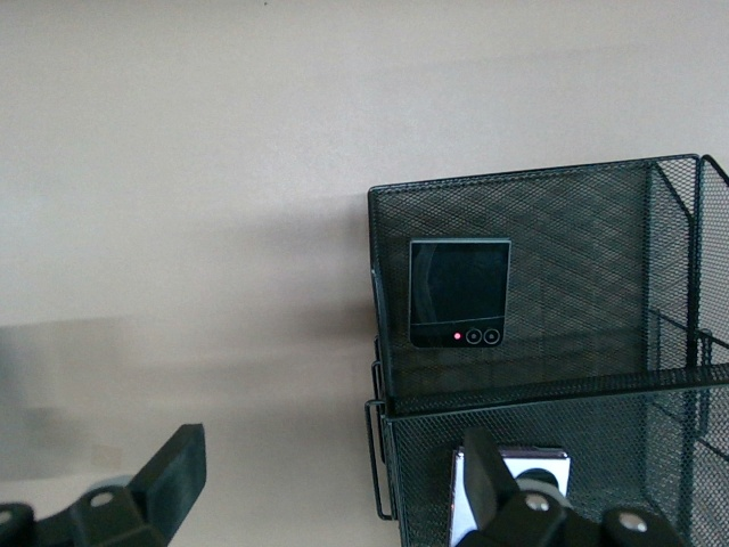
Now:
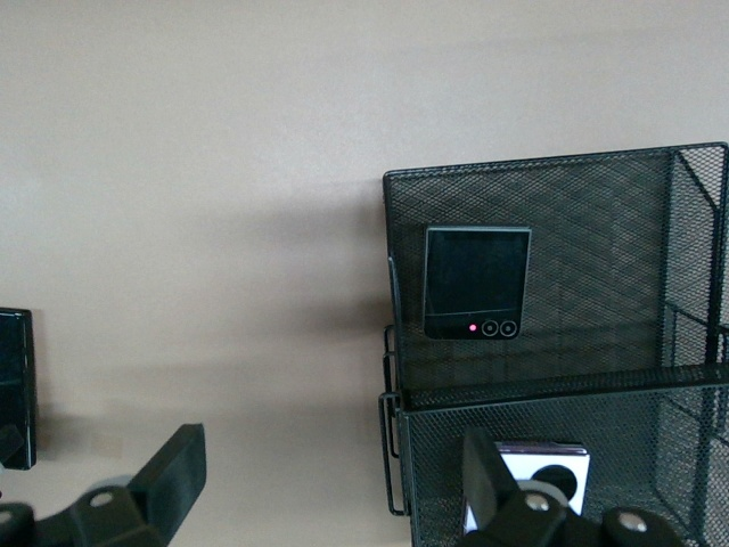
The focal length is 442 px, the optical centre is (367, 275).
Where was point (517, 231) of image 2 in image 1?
[497, 243]
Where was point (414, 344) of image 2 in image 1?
[401, 353]
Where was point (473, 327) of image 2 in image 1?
[457, 336]
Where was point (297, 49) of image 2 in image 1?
[287, 70]
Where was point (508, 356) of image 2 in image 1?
[495, 362]
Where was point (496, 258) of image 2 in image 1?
[477, 268]
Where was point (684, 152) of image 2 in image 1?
[658, 163]
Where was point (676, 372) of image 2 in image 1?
[647, 377]
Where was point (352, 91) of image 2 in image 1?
[340, 109]
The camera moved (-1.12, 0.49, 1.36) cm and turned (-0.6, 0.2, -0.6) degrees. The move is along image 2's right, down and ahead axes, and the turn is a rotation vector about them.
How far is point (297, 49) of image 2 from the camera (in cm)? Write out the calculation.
Same point in image 1: (287, 70)
Lens distortion: small
Without the rotation = (287, 70) rotated by (0.6, -0.2, 0.6) degrees = (287, 63)
Disparity in y = 63 − 49 = 14 px
Pixels from centre = 63 − 275 = -212 px
Depth = (focal length × move down − pixels from centre × move ahead) ÷ disparity = (442 × 0.49 − (-212) × 1.36) ÷ 14 = (216.58 − (-288.32)) ÷ 14 = 504.9 ÷ 14 = 36.1 cm
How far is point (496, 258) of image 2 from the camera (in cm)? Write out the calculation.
Same point in image 1: (477, 268)
Lens distortion: small
Without the rotation = (477, 268) rotated by (0.6, -0.2, 0.6) degrees = (475, 265)
Disparity in x = 475 − 496 = -21 px
Pixels from centre = 475 − 367 = 108 px
Depth = (focal length × move right − pixels from centre × move ahead) ÷ disparity = (442 × (-1.12) − 108 × 1.36) ÷ (-21) = (-495.04 − 146.88) ÷ (-21) = -641.92 ÷ (-21) = 30.6 cm
